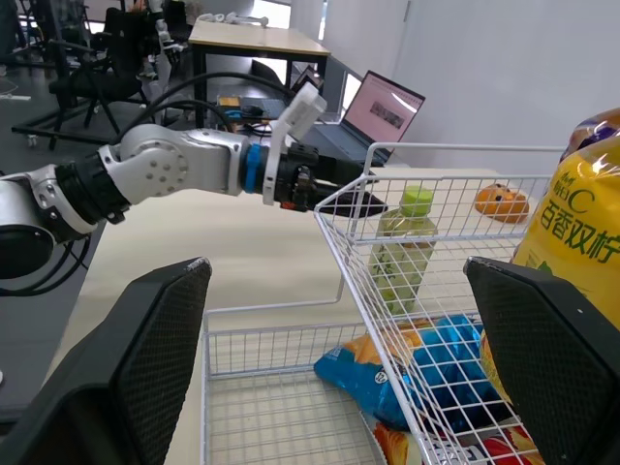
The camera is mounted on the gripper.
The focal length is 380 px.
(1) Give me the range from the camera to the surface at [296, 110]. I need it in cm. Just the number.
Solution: 35.5
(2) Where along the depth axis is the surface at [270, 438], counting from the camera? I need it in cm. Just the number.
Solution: 32.4
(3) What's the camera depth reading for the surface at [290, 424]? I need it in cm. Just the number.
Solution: 33.6
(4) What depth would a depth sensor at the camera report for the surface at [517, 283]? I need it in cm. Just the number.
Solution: 8.0
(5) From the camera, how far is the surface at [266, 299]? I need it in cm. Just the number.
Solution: 45.3
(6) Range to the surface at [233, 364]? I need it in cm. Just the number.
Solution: 38.1
